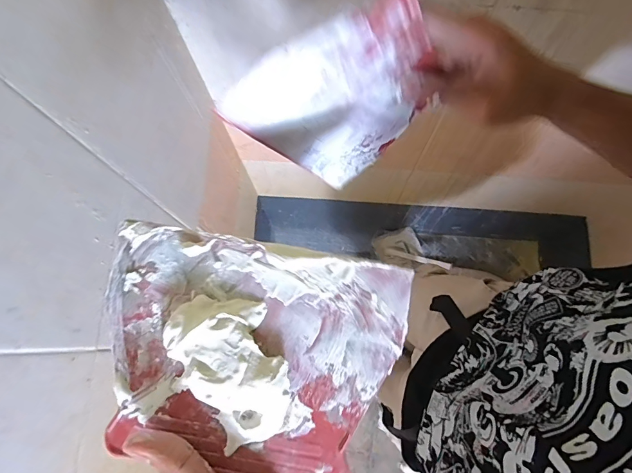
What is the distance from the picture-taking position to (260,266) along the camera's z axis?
225 millimetres

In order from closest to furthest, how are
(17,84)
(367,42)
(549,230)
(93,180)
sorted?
(367,42) < (17,84) < (93,180) < (549,230)

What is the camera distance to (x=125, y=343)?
0.722ft

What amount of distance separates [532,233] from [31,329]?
1.551m

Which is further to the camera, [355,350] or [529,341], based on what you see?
[529,341]

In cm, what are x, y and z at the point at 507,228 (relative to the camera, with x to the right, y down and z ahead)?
(72.9, -2.8, 142.6)

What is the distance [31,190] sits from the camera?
1.053ft

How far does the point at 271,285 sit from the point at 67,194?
0.844 feet

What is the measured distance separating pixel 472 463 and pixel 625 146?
31.4 cm

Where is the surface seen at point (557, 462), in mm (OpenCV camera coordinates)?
(150, 141, 228)

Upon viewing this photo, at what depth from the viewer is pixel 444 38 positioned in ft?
0.859

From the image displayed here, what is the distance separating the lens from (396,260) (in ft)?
4.951

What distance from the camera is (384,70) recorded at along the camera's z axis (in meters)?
0.269

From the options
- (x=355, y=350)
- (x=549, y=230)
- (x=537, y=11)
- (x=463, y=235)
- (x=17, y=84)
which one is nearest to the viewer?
(x=355, y=350)

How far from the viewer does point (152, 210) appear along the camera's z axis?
0.549 meters

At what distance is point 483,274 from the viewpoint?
1.493 meters

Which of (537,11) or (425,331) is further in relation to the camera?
(425,331)

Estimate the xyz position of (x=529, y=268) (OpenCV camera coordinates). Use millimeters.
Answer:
(854, 130, 1493)

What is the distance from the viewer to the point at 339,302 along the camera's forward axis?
0.221 metres

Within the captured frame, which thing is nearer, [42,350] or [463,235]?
[42,350]

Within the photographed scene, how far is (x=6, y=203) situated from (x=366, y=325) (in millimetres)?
287

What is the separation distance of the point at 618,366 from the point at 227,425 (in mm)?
244

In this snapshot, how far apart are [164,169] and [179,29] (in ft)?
0.737
